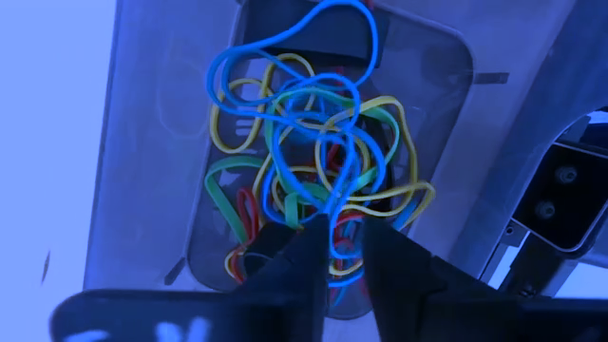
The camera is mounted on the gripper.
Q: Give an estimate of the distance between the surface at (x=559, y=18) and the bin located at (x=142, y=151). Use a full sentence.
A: A string stretched from the surface at (x=559, y=18) to the bin located at (x=142, y=151) would measure 221 mm.
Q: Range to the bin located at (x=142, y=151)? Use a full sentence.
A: In camera coordinates, the bin located at (x=142, y=151) has a depth of 163 mm.
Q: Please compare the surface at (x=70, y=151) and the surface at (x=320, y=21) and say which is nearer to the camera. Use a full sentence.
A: Comparing the surface at (x=70, y=151) and the surface at (x=320, y=21), the smaller distance from the camera belongs to the surface at (x=320, y=21).
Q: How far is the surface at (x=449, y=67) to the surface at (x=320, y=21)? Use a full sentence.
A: The distance separating the surface at (x=449, y=67) and the surface at (x=320, y=21) is roughly 73 mm.
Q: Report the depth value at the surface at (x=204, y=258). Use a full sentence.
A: Judging by eye, the surface at (x=204, y=258) is 181 mm from the camera.
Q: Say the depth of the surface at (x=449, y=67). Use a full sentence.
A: Seen from the camera, the surface at (x=449, y=67) lies at a depth of 154 mm.
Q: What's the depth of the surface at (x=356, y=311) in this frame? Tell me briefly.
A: The depth of the surface at (x=356, y=311) is 189 mm.
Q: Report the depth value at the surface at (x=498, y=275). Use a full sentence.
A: Relative to the camera, the surface at (x=498, y=275) sits at a depth of 173 mm.
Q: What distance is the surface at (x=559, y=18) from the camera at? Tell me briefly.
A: The depth of the surface at (x=559, y=18) is 149 mm.
